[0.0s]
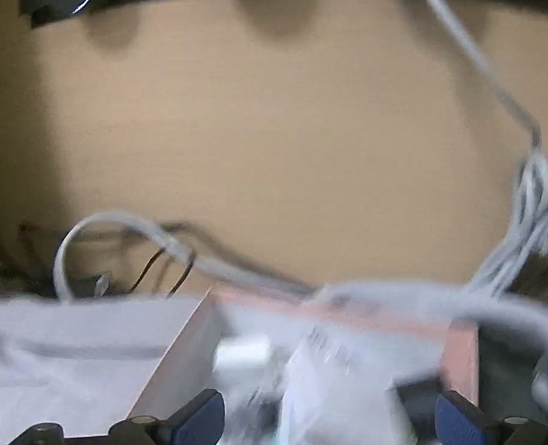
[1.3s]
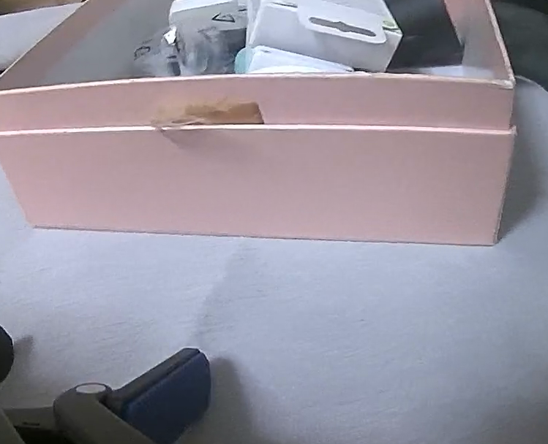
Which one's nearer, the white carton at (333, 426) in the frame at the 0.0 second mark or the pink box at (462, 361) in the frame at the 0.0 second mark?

white carton

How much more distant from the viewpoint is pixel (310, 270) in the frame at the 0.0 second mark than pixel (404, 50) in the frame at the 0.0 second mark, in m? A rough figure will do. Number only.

0.09

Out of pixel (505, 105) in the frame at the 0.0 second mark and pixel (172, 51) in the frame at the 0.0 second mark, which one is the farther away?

pixel (172, 51) in the frame at the 0.0 second mark

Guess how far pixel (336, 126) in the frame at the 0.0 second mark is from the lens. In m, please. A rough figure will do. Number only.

0.35

